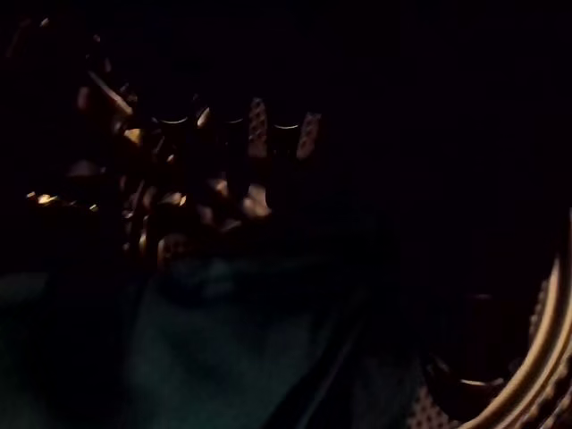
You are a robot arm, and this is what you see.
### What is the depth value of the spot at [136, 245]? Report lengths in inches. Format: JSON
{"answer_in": 3.1}

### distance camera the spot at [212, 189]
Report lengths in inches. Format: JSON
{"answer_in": 3.2}

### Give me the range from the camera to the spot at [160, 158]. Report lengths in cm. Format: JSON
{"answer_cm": 8.3}

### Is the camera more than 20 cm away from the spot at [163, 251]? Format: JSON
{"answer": false}

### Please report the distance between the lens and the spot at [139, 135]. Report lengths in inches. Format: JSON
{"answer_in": 3.3}

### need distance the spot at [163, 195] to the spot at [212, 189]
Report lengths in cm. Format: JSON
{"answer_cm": 1.6}

